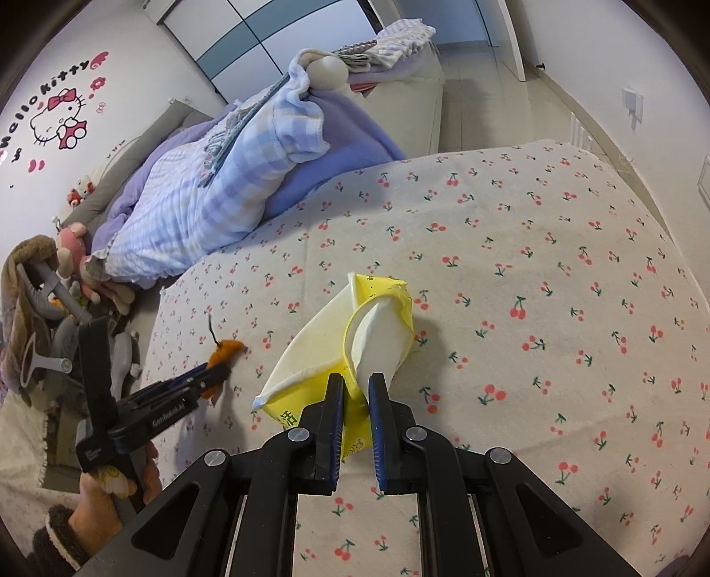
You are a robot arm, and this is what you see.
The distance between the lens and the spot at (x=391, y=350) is 5.8 in.
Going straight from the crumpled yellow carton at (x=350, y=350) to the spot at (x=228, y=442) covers 7.2 in.
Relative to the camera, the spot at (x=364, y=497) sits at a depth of 6.1 in.
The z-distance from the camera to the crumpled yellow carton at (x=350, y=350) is 5.1 in.
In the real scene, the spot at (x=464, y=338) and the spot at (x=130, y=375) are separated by 59.2 in, point to point.
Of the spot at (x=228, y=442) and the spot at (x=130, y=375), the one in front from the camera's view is the spot at (x=228, y=442).
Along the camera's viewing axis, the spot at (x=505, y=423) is 5.7 in out.
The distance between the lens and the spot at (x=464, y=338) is 7.3 in.
